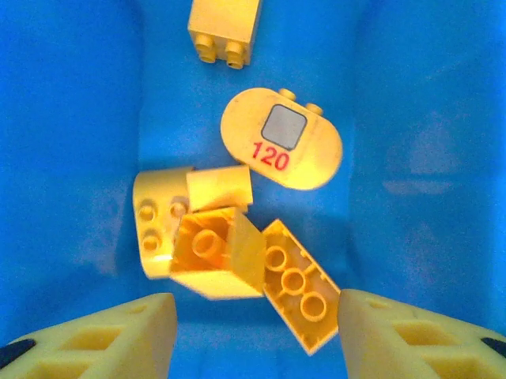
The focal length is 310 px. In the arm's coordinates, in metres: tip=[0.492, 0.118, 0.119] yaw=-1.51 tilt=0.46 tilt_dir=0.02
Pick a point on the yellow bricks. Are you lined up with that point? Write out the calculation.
Yellow bricks: pixel (209, 245)
Going straight down, the gripper lands at: (254, 261)
Gap right in the image ≈ -0.019 m
Gap up in the image ≈ 0.013 m
Image right, in the arm's axes = (cos(yaw), sin(yaw)) = (cos(-1.51), sin(-1.51)) = (0.061, -0.998)
Image up, in the arm's axes = (-sin(yaw), cos(yaw)) = (0.998, 0.061)
Move = gap right * image right + gap up * image up = -0.019 * (0.061, -0.998) + 0.013 * (0.998, 0.061) = (0.012, 0.020) m
New position = tip + move = (0.492, 0.118) + (0.012, 0.020) = (0.504, 0.138) m
Distance to move = sqrt(0.012^2 + 0.020^2) = 0.023 m
Lined up (within 0.02 m)? 0.023 >= 0.02, so no
